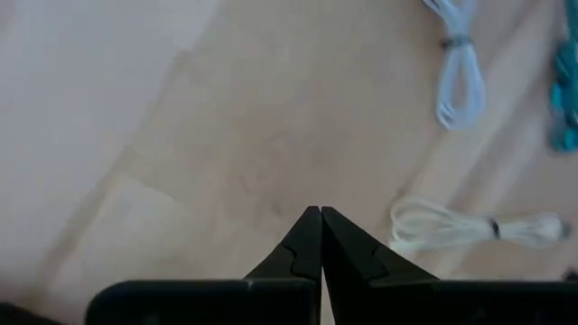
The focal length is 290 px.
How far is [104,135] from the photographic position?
192 millimetres

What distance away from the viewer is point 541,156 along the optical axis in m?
0.259

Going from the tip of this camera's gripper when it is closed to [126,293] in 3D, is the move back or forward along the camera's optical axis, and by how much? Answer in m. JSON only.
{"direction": "back", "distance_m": 0.074}

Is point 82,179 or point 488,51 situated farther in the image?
point 488,51

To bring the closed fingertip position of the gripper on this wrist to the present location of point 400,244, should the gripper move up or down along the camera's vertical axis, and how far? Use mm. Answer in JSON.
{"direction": "down", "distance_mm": 47}

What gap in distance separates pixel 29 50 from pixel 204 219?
0.495 feet

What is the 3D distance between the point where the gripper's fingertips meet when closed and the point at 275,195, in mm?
114

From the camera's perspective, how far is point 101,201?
7.86 inches

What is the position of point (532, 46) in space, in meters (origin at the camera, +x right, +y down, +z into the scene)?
(0.198, -0.097, 0.237)

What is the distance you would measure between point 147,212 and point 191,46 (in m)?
0.119

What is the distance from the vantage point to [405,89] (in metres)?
0.224

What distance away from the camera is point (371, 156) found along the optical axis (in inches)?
9.03

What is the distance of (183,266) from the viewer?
219 millimetres

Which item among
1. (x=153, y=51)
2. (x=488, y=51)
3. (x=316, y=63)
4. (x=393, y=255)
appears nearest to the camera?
(x=393, y=255)

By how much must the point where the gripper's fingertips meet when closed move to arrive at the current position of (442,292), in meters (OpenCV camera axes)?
(0.008, -0.004, -0.075)

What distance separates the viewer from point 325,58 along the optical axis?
0.685 feet

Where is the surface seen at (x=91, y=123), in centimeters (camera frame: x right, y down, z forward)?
(-13.1, -2.7, 18.9)

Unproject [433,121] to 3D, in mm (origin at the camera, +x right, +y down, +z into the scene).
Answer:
(114, -35, 233)

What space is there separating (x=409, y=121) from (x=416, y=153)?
0.090 ft

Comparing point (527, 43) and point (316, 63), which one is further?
point (527, 43)

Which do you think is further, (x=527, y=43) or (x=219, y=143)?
(x=527, y=43)

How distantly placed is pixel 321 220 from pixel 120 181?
0.546ft

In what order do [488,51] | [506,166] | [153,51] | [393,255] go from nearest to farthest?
[393,255]
[153,51]
[488,51]
[506,166]

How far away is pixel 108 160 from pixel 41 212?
57 mm

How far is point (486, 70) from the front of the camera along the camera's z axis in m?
0.234

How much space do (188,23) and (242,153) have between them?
9.3 centimetres

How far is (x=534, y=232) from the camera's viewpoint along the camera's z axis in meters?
0.264
